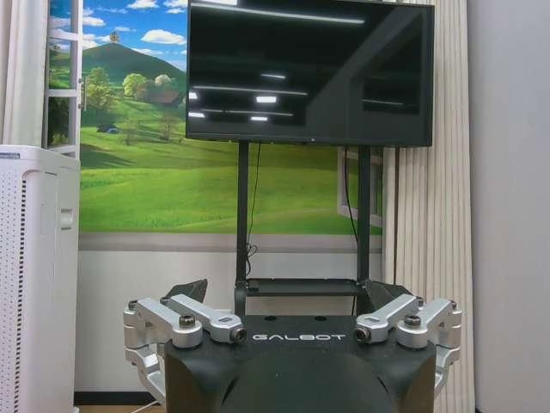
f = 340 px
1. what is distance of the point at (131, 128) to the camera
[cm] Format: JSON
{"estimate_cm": 151.2}
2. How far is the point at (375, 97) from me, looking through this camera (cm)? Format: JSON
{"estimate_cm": 130.5}
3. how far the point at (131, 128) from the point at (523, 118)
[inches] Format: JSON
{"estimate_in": 61.6}
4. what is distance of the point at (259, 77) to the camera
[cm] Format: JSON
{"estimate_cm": 127.1}
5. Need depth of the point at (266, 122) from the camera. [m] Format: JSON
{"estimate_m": 1.276}
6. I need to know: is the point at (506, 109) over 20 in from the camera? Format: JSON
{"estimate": true}
